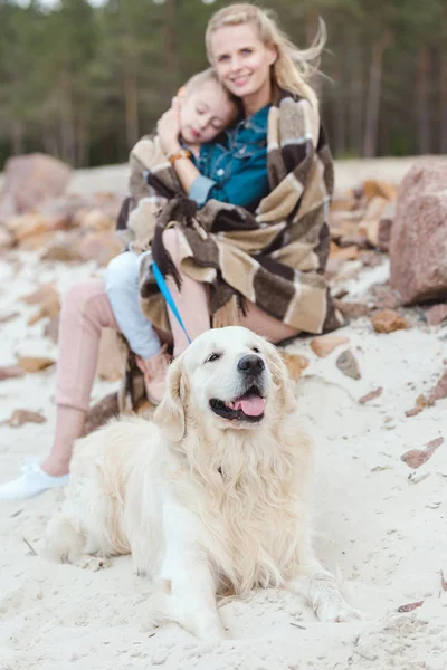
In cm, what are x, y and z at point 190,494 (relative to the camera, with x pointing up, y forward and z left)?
(-51, 253, 11)

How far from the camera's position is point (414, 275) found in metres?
3.99

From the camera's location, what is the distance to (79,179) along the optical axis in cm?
1809

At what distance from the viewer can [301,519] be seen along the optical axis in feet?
8.46

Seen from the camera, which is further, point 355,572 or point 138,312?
point 138,312

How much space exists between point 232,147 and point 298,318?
881 mm

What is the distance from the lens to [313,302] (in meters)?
3.84

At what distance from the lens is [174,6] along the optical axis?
930 inches

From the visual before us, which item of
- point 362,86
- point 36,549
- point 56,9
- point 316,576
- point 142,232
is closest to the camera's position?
point 316,576

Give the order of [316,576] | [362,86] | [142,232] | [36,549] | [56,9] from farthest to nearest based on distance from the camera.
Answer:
[56,9] > [362,86] > [142,232] > [36,549] > [316,576]

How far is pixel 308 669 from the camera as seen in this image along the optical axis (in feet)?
6.37

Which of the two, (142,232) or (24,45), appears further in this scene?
(24,45)

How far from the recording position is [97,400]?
184 inches

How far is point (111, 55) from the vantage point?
23938mm

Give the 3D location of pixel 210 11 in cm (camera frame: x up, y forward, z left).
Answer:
(965, 2358, 38)

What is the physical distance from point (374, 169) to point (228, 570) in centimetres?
1356

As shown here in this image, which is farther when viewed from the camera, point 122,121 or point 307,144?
point 122,121

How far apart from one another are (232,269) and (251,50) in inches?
41.5

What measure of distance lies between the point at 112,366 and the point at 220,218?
171 centimetres

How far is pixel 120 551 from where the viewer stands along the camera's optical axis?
10.0ft

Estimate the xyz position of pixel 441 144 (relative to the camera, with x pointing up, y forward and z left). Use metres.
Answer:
(5.95, 24.69, -6.82)

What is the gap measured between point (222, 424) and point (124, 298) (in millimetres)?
1277

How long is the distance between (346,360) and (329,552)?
4.39 feet
